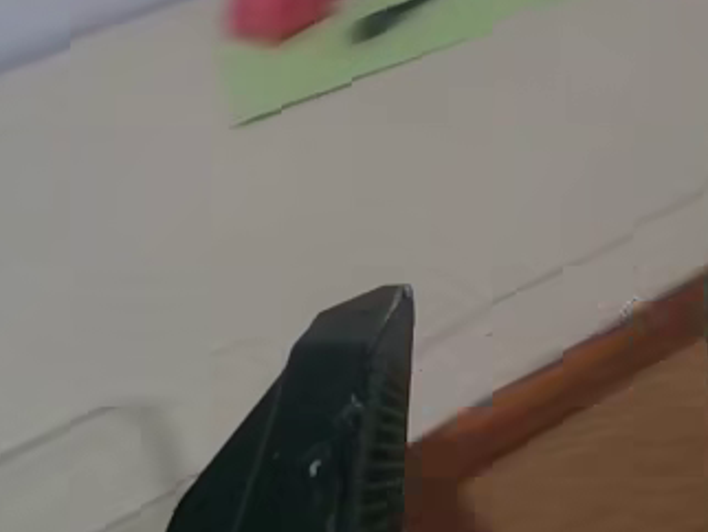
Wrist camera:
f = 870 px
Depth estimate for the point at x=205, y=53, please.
approximately 52.7 cm
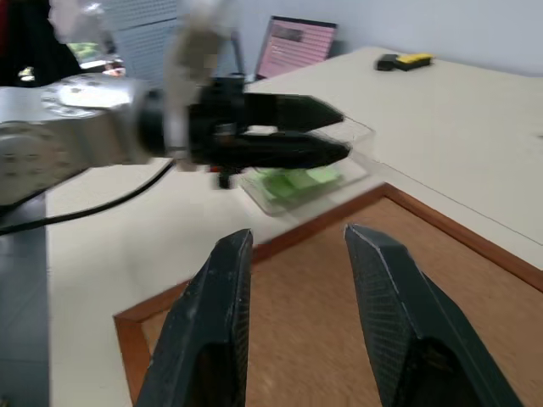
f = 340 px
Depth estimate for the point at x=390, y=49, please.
approximately 79.3 cm
